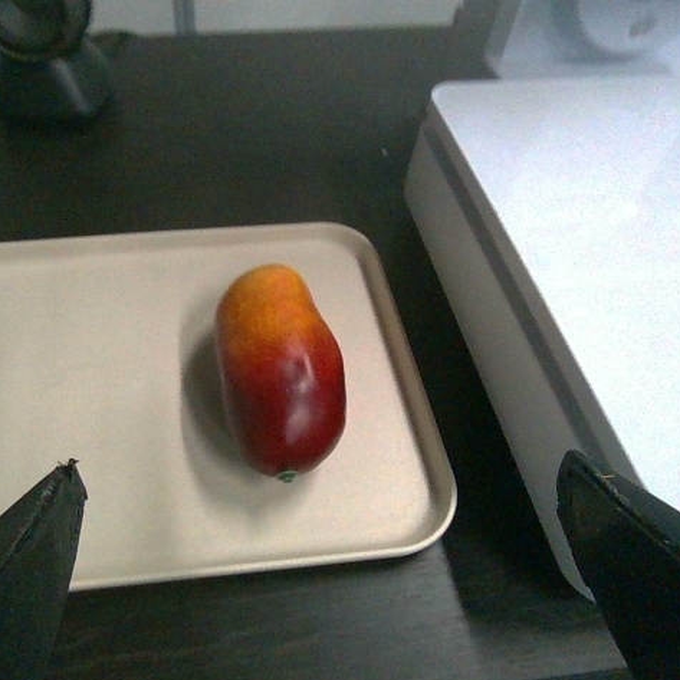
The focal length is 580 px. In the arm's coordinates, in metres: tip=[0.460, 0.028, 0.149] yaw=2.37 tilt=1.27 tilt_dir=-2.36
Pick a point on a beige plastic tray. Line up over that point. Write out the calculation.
Beige plastic tray: at (9, 374)
Where the gripper would land: below the picture
Error right in the picture ≈ -0.146 m
Error up in the picture ≈ 0.160 m
Picture right, in the arm's axes = (cos(yaw), sin(yaw)) = (cos(2.37), sin(2.37)) = (-0.717, 0.697)
Picture up, in the arm's axes = (-sin(yaw), cos(yaw)) = (-0.697, -0.717)
Move = error right × picture right + error up × picture up = -0.146 × (-0.717, 0.697) + 0.160 × (-0.697, -0.717) = (-0.007, -0.216) m
Goal = tip + move = (0.460, 0.028) + (-0.007, -0.216) = (0.453, -0.188) m
Length of the move = √((-0.007)² + (-0.216)²) = 0.216 m
Lined up before the move (within 0.02 m)? 0.216 ≥ 0.02, so no
